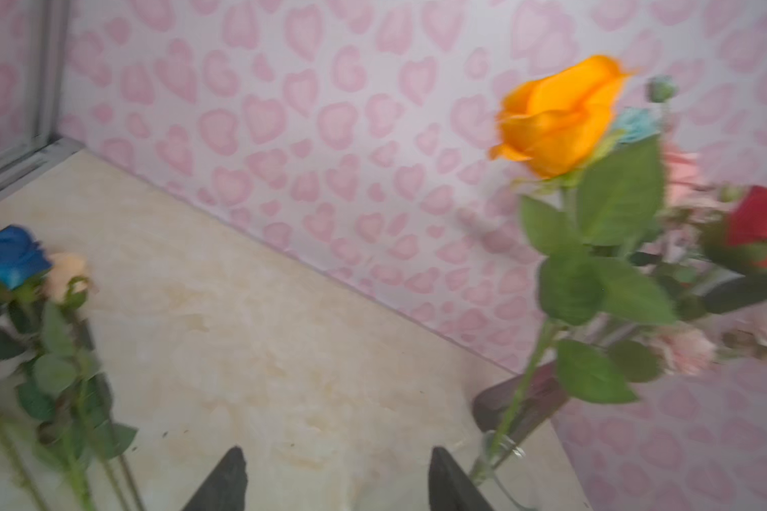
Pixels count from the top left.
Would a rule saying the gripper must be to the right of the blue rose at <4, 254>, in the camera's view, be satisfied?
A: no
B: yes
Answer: B
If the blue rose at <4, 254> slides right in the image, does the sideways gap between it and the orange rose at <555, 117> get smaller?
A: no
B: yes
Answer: B
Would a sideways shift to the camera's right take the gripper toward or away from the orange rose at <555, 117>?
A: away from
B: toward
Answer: B
